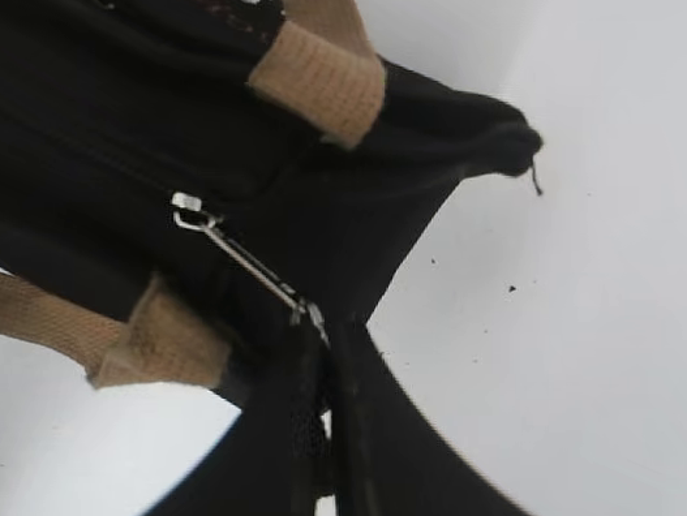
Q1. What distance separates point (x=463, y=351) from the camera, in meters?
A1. 0.327 m

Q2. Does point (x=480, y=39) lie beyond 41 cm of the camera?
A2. nope

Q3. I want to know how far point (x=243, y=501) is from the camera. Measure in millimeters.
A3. 69 mm

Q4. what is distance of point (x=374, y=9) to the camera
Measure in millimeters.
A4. 297 mm

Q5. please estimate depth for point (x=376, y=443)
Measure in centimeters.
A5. 8.1 cm

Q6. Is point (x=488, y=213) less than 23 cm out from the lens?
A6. nope

